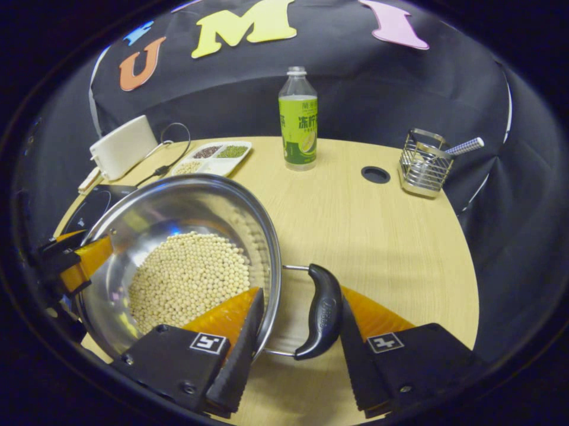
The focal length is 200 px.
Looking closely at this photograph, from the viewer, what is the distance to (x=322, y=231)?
9.52 inches

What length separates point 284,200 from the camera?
29.2 centimetres

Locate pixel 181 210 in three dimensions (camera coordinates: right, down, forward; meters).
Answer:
(-0.141, -0.005, 0.231)

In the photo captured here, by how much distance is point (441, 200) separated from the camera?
0.26 m

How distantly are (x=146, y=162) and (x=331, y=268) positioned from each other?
61.3 centimetres

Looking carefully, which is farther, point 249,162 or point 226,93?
point 226,93

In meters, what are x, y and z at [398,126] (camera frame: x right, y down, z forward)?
(0.342, -0.306, 0.445)

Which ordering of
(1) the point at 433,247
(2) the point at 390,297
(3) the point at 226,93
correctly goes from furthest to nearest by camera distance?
(3) the point at 226,93, (1) the point at 433,247, (2) the point at 390,297

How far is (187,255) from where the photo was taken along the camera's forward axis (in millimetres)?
212

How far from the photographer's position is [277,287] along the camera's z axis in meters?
0.11

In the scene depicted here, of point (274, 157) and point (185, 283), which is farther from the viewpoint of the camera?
point (274, 157)

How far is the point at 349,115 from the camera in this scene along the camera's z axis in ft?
1.53

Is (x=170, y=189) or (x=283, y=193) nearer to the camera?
(x=170, y=189)

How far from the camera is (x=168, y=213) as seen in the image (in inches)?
9.05

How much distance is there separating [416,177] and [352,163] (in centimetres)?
13.6

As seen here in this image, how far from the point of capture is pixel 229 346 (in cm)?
6.4

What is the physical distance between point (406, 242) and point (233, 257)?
0.727 ft

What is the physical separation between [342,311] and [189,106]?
0.74 meters

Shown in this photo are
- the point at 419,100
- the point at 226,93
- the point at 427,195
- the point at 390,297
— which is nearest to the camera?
the point at 390,297

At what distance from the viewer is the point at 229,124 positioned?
555 mm

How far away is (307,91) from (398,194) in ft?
0.80

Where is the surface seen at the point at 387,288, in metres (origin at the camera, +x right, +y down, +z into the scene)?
(0.114, 0.096, 0.173)

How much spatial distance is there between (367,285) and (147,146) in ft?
2.39
